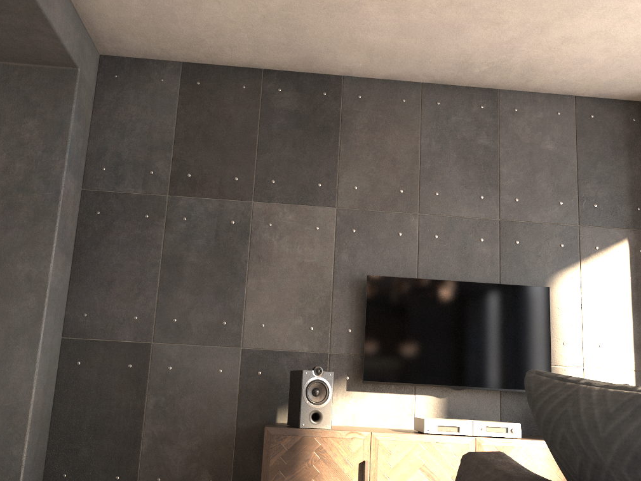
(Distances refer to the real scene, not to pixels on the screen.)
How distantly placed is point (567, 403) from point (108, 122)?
13.2 ft

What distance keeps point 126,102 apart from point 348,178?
5.45ft

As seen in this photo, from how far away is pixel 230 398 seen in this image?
3580 millimetres

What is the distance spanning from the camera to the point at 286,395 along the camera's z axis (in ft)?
11.8

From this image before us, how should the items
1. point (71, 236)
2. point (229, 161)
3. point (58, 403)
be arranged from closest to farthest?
point (58, 403), point (71, 236), point (229, 161)

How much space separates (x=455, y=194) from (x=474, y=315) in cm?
89

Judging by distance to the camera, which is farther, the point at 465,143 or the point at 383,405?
the point at 465,143

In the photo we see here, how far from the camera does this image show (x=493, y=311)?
377cm

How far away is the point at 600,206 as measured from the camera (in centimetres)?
412

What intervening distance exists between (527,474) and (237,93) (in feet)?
12.8

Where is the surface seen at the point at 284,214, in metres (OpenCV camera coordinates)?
(-0.25, -0.18, 3.94)

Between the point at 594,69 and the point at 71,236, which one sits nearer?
the point at 71,236

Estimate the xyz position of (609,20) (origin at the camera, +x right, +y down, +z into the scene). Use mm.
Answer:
(1744, -1319, 3529)

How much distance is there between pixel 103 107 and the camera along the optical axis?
4050 mm

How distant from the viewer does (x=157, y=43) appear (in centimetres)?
399

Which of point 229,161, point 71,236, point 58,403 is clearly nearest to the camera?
point 58,403

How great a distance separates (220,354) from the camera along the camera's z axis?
365cm

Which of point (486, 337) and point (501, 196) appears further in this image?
point (501, 196)

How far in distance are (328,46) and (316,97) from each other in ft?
1.27

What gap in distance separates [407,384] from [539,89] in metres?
2.41

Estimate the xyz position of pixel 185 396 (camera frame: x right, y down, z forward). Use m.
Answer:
(-0.87, 1.01, 3.56)

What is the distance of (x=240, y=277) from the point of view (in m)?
3.79

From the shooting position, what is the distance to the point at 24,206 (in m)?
3.52
